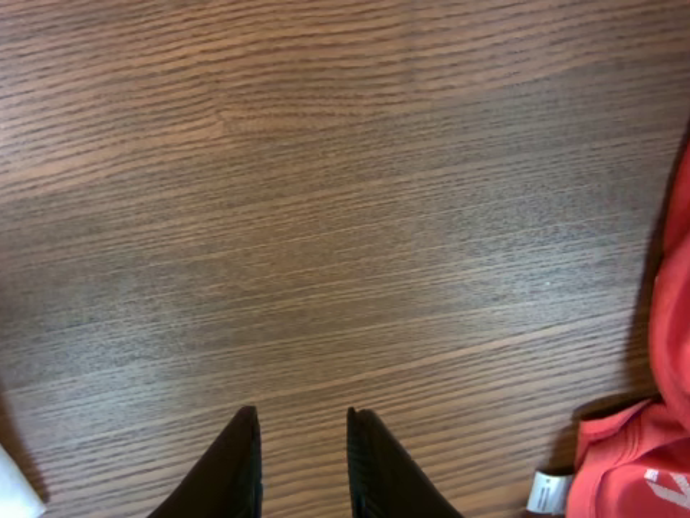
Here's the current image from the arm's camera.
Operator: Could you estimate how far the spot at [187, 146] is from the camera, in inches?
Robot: It's roughly 6.8 in from the lens.
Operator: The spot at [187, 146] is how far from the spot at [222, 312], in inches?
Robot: 2.9 in or so.
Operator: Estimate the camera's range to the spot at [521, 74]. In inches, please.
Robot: It's about 7.3 in away.
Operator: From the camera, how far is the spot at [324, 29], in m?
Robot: The spot at [324, 29] sits about 0.167 m away.
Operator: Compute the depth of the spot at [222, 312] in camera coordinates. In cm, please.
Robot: The camera is 20.4 cm from the spot at [222, 312].
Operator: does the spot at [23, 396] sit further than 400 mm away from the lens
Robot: No
